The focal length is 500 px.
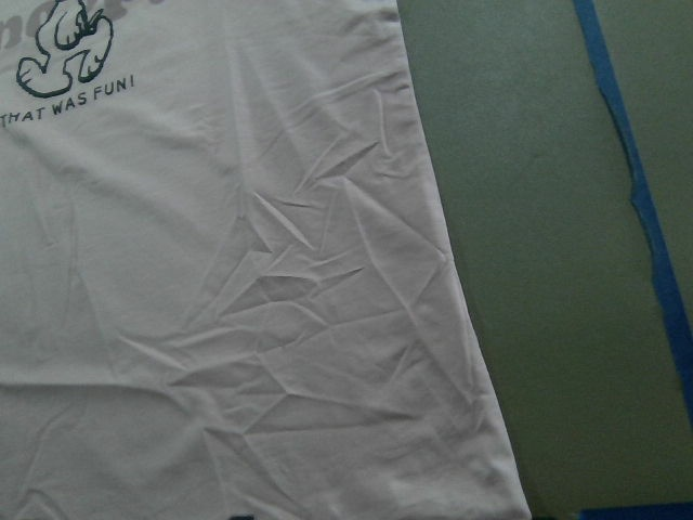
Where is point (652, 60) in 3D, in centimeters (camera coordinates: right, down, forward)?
(16.0, -10.4, 26.2)

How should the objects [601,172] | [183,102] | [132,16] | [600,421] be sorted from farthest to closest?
[132,16]
[183,102]
[601,172]
[600,421]

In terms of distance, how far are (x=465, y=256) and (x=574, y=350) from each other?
0.07 meters

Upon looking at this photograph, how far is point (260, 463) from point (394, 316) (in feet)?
0.34

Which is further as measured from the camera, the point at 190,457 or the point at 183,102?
the point at 183,102

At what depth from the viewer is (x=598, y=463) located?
8.78 inches

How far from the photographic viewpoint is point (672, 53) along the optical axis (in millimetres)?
260

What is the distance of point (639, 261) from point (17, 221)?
15.14 inches

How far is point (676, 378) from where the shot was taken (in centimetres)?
22.4

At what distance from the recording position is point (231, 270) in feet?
0.97

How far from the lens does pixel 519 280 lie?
0.25 meters

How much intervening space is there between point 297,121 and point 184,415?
0.18 metres

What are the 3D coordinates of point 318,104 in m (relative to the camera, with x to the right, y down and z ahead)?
(-0.018, -0.095, 0.308)

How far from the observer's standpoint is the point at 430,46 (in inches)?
11.75

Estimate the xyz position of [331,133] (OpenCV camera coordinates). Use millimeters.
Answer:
(-10, -75, 300)

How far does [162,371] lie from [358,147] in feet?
0.56

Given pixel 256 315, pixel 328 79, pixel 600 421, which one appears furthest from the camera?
pixel 328 79

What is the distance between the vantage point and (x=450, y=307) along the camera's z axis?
25.5cm

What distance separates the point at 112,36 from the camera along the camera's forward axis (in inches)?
14.51

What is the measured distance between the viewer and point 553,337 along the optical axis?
0.24 m

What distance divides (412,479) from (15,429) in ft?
0.79

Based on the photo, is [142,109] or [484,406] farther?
[142,109]

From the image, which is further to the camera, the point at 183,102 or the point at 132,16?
the point at 132,16
